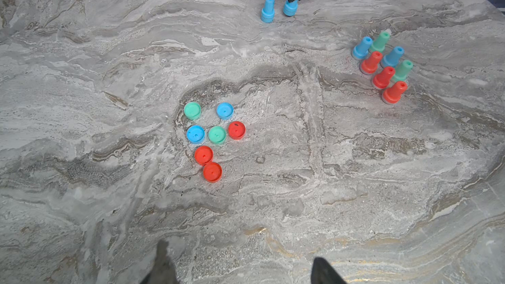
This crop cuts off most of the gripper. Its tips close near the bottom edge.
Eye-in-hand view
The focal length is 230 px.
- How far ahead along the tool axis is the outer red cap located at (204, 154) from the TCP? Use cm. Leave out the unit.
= 22.2
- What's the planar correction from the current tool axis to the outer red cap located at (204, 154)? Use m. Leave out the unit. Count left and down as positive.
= 0.056, 0.075
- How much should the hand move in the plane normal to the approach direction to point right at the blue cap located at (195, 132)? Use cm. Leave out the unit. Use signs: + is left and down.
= 7.2, 5.5
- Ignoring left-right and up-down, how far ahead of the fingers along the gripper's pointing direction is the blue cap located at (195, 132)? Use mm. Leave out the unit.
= 248
